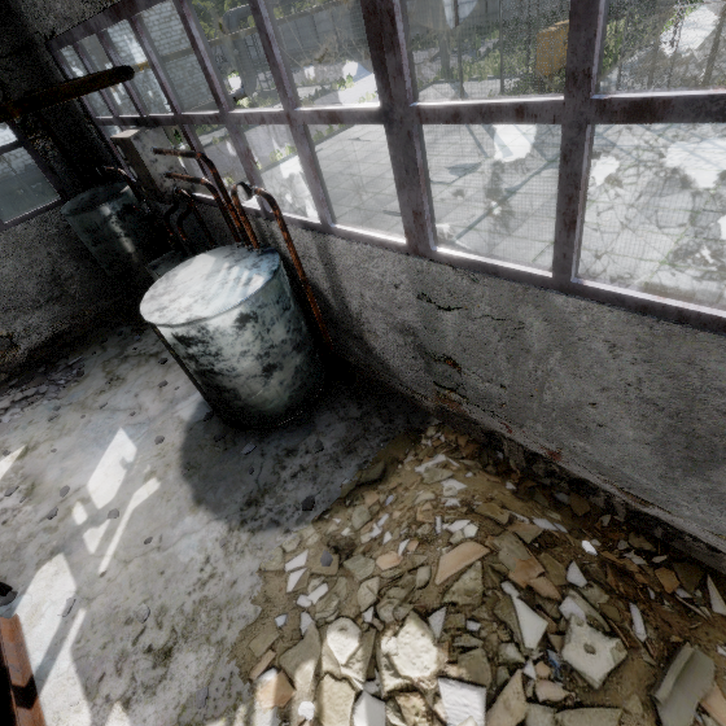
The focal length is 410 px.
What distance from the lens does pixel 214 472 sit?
6.11 meters

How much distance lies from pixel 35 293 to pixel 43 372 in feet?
5.82

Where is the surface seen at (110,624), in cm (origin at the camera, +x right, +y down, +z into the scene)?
(-287, 298, 487)

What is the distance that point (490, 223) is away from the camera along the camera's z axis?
31.6ft

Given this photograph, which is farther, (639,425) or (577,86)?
(639,425)

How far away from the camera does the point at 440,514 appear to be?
4183 millimetres

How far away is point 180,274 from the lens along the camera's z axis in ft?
20.2

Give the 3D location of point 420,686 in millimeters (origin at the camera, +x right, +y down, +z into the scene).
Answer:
(452, 2496, 3217)

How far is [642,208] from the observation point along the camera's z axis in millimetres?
8550

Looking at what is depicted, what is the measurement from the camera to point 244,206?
5982 millimetres

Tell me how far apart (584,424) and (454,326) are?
60.1 inches

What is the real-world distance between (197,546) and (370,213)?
371 inches

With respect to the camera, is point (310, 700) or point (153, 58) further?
point (153, 58)

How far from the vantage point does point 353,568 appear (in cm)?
433

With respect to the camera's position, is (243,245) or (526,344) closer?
(526,344)

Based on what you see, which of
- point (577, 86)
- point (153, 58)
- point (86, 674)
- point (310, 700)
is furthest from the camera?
point (153, 58)

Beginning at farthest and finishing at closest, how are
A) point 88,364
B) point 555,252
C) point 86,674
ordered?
1. point 88,364
2. point 86,674
3. point 555,252

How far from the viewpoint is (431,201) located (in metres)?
3.60

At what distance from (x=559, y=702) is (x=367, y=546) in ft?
6.91

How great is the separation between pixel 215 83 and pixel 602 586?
634cm

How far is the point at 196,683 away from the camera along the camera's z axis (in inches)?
165

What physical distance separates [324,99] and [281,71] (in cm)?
2626

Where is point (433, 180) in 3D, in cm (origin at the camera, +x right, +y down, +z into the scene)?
(211, -539, 1215)
